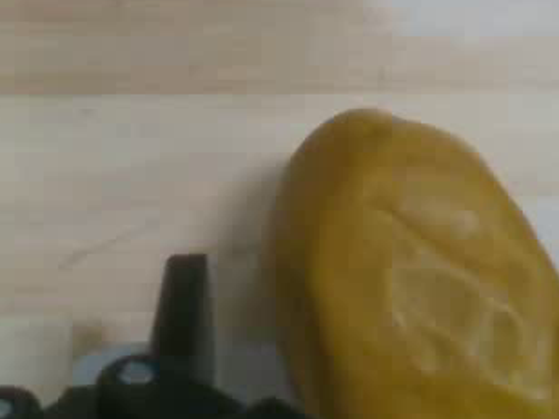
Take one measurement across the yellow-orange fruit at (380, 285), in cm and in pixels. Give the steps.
Physical size ~ 5.0 cm
Opposite edges: (273, 297), (555, 267)
Size in pixels = sqrt((555 - 273)**2 + (297 - 267)**2) = 284 px
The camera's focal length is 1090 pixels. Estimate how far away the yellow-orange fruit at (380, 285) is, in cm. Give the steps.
Distance = focal length * physical size / size in pixels = 1090 * 5.0 / 284 = 19.2 cm
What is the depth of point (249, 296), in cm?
23.9
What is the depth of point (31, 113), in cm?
24.6
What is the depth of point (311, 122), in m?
0.250
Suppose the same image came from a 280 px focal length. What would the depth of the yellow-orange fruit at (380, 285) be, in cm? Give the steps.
Distance = focal length * physical size / size in pixels = 280 * 5.0 / 284 = 4.9 cm
